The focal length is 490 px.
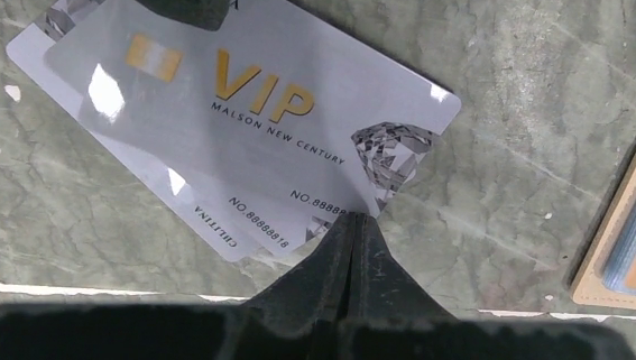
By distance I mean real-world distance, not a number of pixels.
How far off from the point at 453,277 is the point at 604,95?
76 mm

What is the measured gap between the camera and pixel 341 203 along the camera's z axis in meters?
0.148

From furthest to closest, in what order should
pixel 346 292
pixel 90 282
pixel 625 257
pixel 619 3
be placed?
pixel 90 282 > pixel 625 257 > pixel 619 3 > pixel 346 292

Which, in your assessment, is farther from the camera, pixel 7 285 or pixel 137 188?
pixel 7 285

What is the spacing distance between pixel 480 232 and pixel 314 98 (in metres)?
0.070

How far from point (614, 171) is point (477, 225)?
0.149 ft

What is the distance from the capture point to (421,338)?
32mm

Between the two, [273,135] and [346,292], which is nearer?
[346,292]

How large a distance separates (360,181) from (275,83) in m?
0.038

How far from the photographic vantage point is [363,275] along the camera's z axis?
9.4 centimetres

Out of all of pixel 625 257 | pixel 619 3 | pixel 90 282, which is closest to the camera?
pixel 619 3

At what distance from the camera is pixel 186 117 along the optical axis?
5.30 inches

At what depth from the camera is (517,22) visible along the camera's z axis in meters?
0.119

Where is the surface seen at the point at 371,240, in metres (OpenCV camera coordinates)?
(0.013, 0.014, 0.116)

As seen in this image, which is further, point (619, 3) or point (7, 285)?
point (7, 285)

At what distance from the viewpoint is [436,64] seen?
4.96 inches

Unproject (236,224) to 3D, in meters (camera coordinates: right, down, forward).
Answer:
(-0.025, 0.014, 0.154)

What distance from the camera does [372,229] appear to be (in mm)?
127

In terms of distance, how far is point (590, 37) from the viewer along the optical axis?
11.9 centimetres

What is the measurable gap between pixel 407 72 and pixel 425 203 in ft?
0.142

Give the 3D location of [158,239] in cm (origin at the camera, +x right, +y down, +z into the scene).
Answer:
(-4.9, 1.9, 16.0)

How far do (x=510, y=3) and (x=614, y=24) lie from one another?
29 mm

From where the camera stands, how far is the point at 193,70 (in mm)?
128
